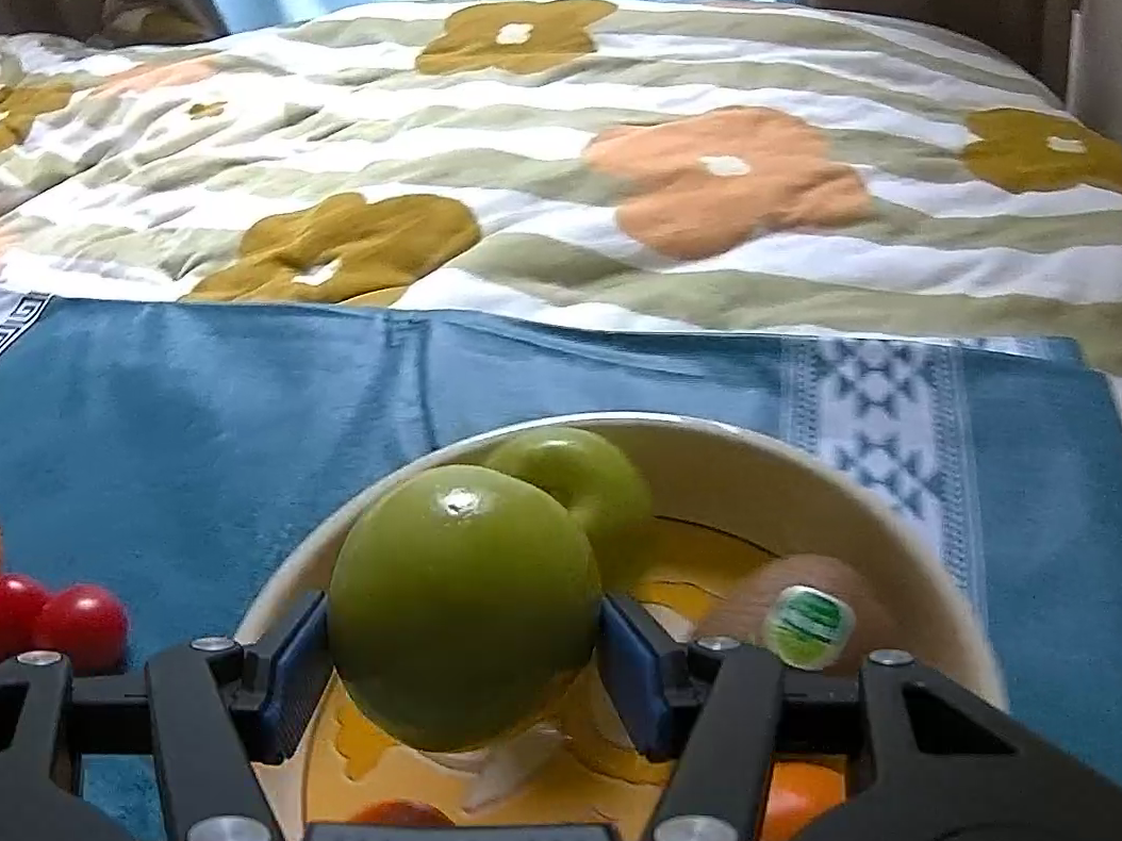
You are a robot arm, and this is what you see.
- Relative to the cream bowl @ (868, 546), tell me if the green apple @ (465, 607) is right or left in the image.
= left
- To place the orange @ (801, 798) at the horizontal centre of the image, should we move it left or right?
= left
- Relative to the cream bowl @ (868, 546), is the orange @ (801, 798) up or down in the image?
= down
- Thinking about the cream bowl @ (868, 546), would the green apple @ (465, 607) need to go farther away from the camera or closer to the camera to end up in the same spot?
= farther
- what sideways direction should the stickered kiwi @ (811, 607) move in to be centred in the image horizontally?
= left
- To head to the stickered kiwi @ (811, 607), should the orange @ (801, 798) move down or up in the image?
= up
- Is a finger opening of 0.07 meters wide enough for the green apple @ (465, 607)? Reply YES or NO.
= YES
